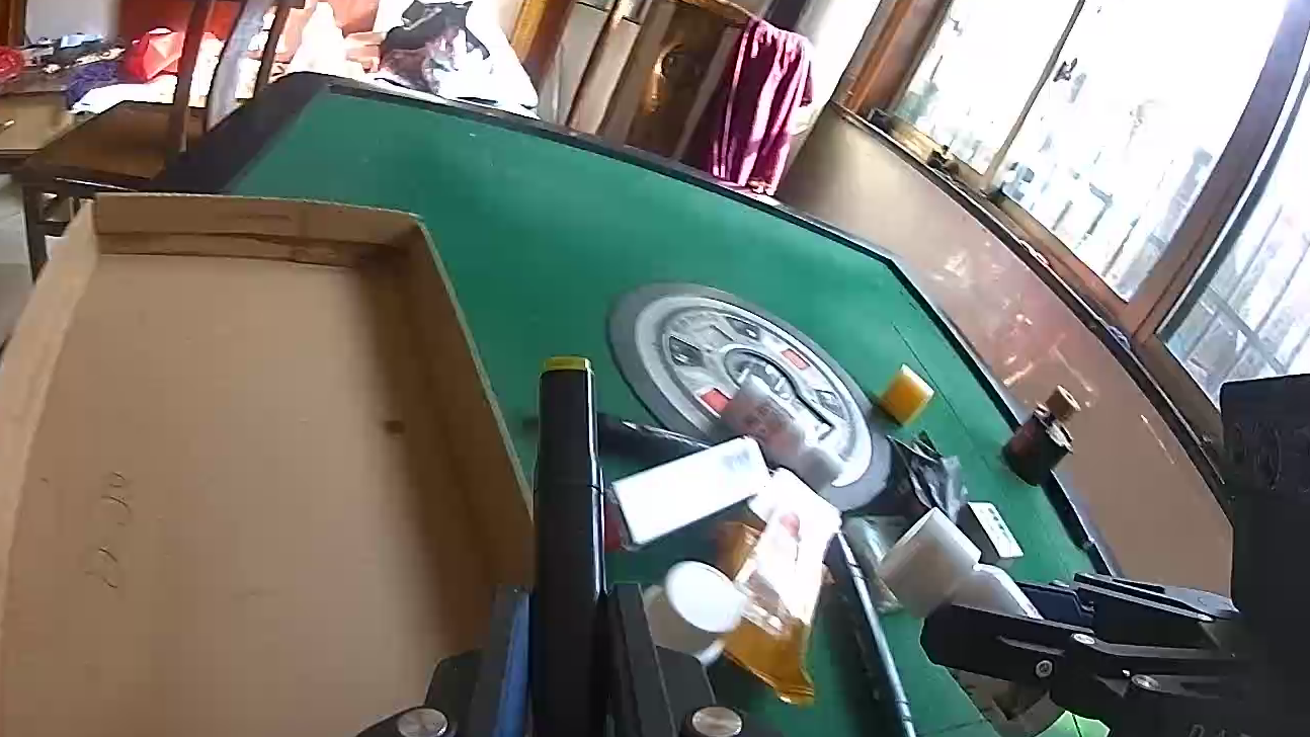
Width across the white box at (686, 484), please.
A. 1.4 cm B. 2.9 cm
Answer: B.
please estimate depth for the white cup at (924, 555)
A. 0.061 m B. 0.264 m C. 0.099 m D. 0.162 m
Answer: D.
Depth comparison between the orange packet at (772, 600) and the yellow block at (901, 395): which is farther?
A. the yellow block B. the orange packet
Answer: A.
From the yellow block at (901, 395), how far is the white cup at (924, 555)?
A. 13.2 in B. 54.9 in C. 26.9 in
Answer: A.
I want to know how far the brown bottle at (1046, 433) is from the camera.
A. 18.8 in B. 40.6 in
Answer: A.
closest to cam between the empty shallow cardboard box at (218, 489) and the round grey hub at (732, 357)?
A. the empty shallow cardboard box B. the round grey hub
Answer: A.
